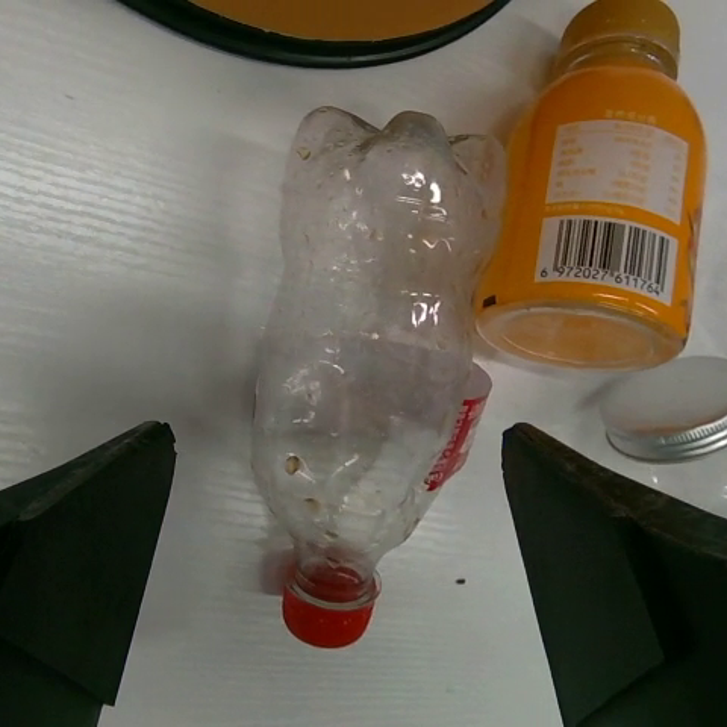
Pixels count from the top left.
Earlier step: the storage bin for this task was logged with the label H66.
> Give me the side offset to the red cap seen at (327, 618), measured from the fingertips. Give it in mm.
Left 5 mm.
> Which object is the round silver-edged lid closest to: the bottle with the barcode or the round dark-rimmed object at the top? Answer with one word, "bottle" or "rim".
Bottle
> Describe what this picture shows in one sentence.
An open gripper with two dark fingers is over a pale surface holding a clear plastic bottle with a red cap, an orange bottle with a barcode, a round metal-edged lid and part of a round dark-rimmed object.
> Need the left-right offset of the orange bottle seen at (608, 199) wrt the fingertips. Give it in mm.
Right 73 mm.
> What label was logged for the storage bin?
H66
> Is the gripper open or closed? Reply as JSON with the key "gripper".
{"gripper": "open"}
> How far must the jaws travel forward to reach the level of the orange bottle seen at (608, 199)? Give it in mm.
56 mm.
